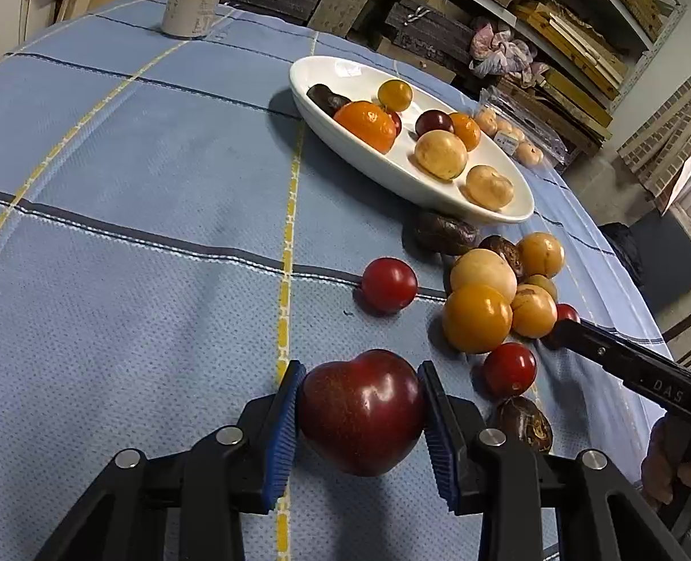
The spot at pixel (102, 388) appears at a camera distance of 4.0 inches.
Of the pair the spot at pixel (340, 350) and the spot at pixel (359, 264), the one farther out is the spot at pixel (359, 264).
Measured from the camera, the spot at pixel (291, 203) is 8.1 inches away.
The spot at pixel (377, 0) appears at a camera distance of 45.4 inches.
From the lens, the spot at pixel (176, 258) is about 5.9 inches away.
The camera is separated from the spot at pixel (455, 555) by 4.3 inches.
